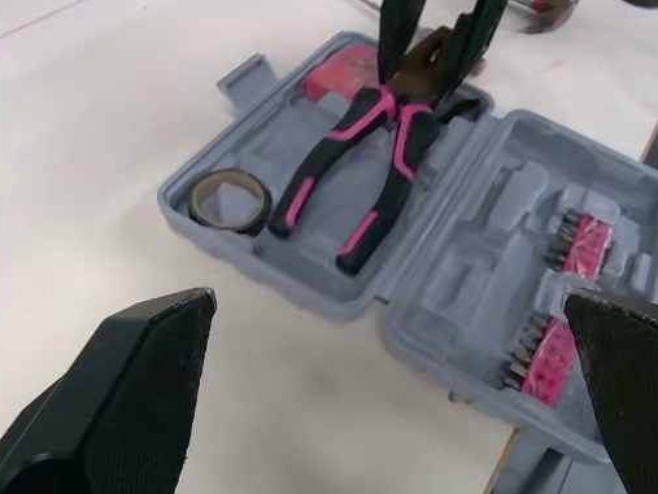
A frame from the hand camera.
Q: Which one is closer to the lens, the hammer at (549, 0) or the tape roll at (223, 200), in this image?
A: The tape roll, it seems.
Q: The spot at (476, 479) or the spot at (138, 206), farther from camera?
A: The spot at (138, 206) lies farther out.
Q: Does the spot at (156, 368) lie farther from the camera than the spot at (319, 183)?
A: No.
